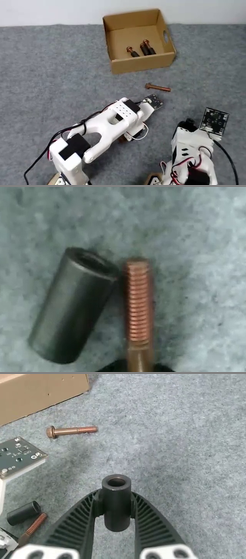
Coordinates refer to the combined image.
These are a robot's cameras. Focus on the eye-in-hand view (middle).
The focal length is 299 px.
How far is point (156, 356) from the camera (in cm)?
13.0
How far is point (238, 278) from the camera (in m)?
0.11
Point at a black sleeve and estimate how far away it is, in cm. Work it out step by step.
Location: (71, 315)
Opposite edges: (52, 361), (97, 255)
Apparent size = sqrt((97 - 52)^2 + (361 - 255)^2) = 115 px
Real size: about 4.6 cm
Depth = focal length * real size / apparent size = 299 * 4.6 / 115 = 12.0 cm
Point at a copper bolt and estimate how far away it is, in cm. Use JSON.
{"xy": [137, 302], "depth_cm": 11.3}
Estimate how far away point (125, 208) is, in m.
0.10
